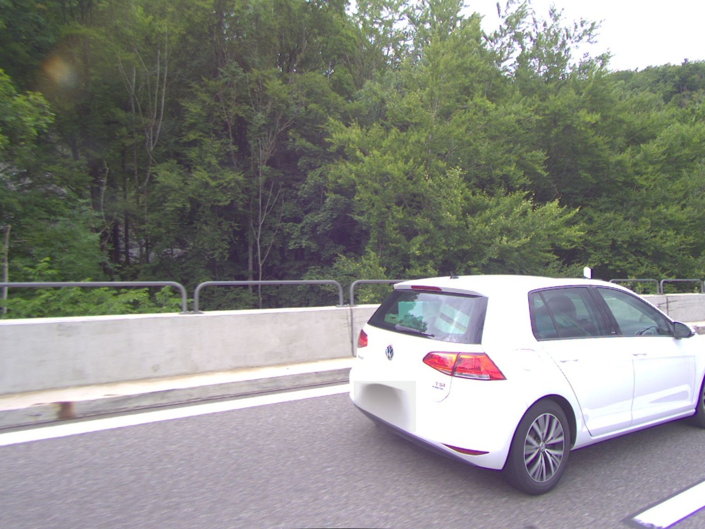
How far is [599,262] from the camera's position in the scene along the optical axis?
61.6 feet

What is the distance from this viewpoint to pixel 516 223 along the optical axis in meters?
12.3

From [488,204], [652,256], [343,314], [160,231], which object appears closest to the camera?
[343,314]

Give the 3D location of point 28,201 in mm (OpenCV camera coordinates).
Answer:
(-11267, -2103, 14909)

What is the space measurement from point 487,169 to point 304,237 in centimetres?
672

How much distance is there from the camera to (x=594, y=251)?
1737 centimetres

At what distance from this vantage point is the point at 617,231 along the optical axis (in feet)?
57.0

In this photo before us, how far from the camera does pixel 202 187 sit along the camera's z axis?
620 inches

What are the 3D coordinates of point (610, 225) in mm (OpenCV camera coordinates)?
(10655, -1565, 18134)

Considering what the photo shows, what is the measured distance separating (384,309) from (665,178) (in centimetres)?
2573

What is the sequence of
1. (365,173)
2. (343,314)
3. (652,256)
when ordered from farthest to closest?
(652,256) > (365,173) > (343,314)

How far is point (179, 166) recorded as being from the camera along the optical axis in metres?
17.2

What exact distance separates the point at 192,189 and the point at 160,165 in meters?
2.35

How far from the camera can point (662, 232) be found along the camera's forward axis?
57.3 ft

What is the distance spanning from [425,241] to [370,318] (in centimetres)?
1019

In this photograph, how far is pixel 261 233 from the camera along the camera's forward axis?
17.6 meters

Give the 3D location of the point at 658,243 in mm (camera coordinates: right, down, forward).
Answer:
(11974, -800, 17205)

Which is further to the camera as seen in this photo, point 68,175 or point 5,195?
point 68,175

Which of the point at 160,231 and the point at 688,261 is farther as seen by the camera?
the point at 688,261

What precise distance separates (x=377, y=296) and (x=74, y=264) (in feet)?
43.3

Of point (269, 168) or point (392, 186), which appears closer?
point (392, 186)

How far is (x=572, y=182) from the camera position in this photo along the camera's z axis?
2238cm

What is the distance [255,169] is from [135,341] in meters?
14.2
